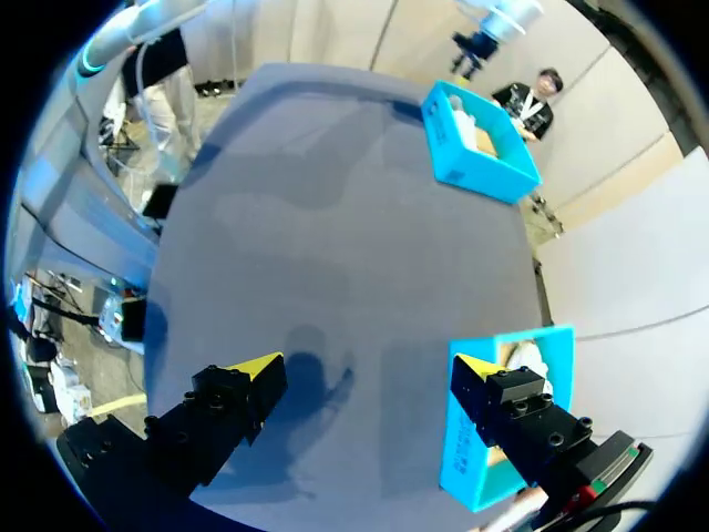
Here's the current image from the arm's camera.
The range from the camera to the box near (476, 444) is 11.6 in.
Relative to the camera, point (394, 213) sits at a depth of 19.8 in.
From the camera's viewpoint, the farther of point (227, 328) and point (208, 188) is point (208, 188).
The camera depth at point (267, 295) is 15.4 in.
